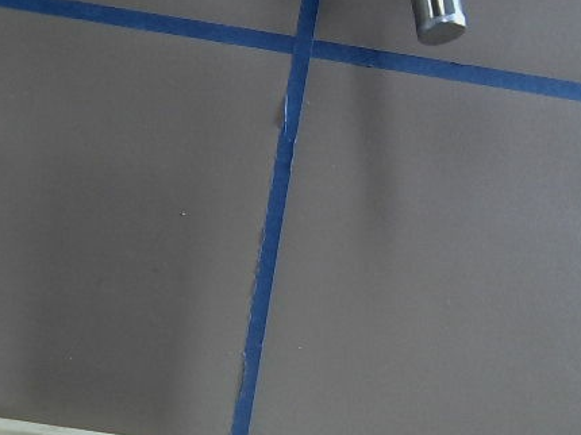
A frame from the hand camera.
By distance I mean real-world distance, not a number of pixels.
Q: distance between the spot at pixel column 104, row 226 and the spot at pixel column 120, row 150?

0.045 m

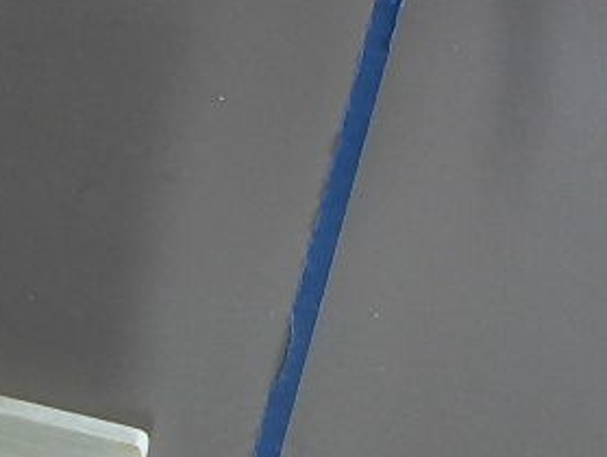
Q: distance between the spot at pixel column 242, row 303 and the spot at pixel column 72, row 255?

0.067 m

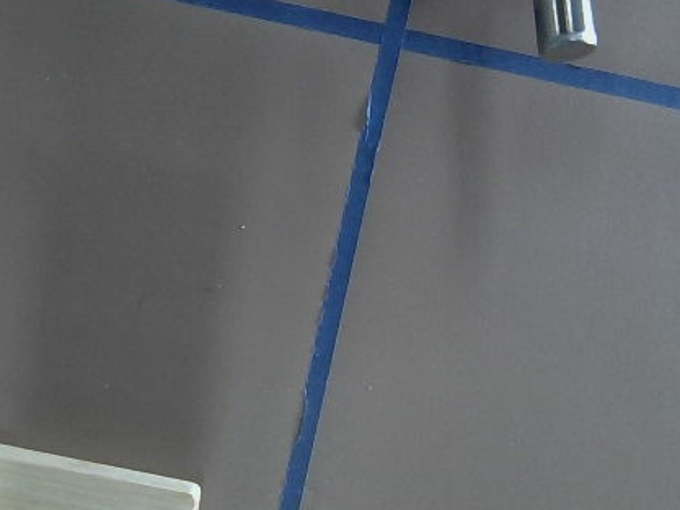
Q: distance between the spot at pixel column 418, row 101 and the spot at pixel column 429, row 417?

0.157 m

